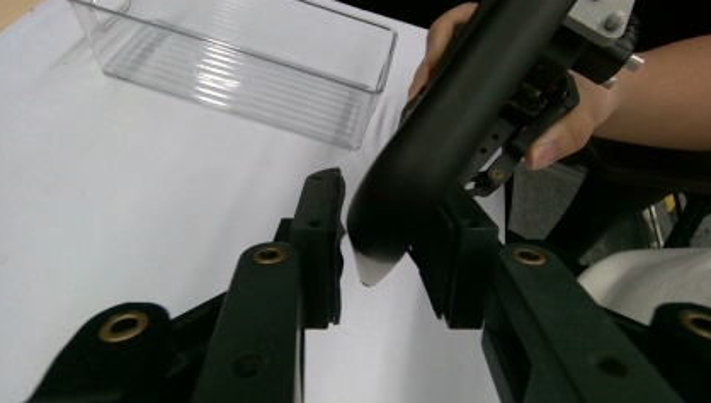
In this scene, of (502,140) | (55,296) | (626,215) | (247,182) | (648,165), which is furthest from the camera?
(626,215)

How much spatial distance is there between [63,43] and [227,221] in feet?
0.818

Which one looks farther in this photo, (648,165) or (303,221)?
(648,165)

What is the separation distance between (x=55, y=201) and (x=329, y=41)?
314mm

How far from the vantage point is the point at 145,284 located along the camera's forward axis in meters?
0.253

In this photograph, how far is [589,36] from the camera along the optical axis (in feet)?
0.489

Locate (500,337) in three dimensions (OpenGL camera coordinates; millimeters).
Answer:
(30, -28, -76)

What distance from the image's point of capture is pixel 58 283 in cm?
24.2

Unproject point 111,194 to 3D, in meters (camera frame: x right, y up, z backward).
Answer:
(-0.187, 0.005, -0.281)

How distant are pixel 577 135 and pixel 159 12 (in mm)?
424

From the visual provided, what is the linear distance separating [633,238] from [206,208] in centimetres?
132.2

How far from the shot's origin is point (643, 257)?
1.199 ft

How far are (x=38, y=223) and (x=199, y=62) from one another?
0.665 ft

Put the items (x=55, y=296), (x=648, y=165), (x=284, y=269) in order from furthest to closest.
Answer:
(x=648, y=165) → (x=55, y=296) → (x=284, y=269)

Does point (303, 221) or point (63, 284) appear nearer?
point (303, 221)

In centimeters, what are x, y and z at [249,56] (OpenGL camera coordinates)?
(-8.5, 11.5, -29.3)

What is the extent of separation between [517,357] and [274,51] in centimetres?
40.6

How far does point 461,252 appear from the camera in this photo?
0.081 metres

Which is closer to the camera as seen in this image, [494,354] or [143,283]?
[494,354]

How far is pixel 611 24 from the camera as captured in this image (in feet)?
0.483

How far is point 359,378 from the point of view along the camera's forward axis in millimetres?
250

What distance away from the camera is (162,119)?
327mm

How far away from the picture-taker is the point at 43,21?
1.169ft
